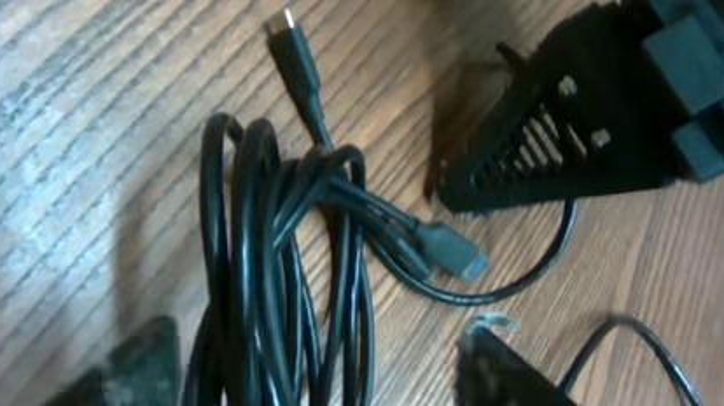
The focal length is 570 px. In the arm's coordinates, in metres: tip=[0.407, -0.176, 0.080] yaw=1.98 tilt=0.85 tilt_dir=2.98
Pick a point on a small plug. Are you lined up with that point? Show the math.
Small plug: pixel (448, 249)
Spot straight below the gripper: (227, 330)
Error right in the picture ~ 0.109 m
Error up in the picture ~ 0.023 m
Picture right, in the arm's axes = (cos(yaw), sin(yaw)) = (cos(1.98), sin(1.98)) = (-0.398, 0.917)
Picture up, in the arm's axes = (-sin(yaw), cos(yaw)) = (-0.917, -0.398)
Move = error right * picture right + error up * picture up = 0.109 * (-0.398, 0.917) + 0.023 * (-0.917, -0.398) = (-0.064, 0.091) m
Goal = tip + move = (0.407, -0.176) + (-0.064, 0.091) = (0.343, -0.085) m
Distance to move = sqrt((-0.064)**2 + 0.091**2) = 0.111 m
Lined up (within 0.02 m)? 0.111 >= 0.02, so no
